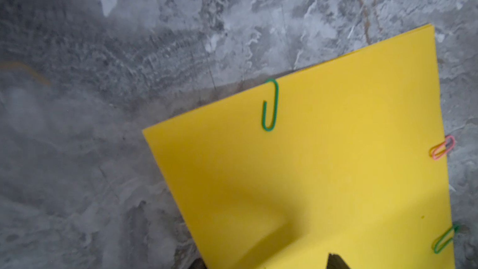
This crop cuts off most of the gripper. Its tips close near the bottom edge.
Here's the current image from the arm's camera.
Before grasping the plain yellow sheet at (336, 184), what lateral and vertical alignment move is needed? Report lengths in m. 0.036 metres to the right, then 0.022 metres up.
Would the gripper have to move left or right to meet the pink-red paperclip at (438, 152)? Right.
How much approach distance remains between the fingertips and the green paperclip at (271, 80)? Report lengths in m. 0.033 metres.
What's the remaining forward stroke to the pink-red paperclip at (438, 152)? Report lengths in m. 0.049 metres.
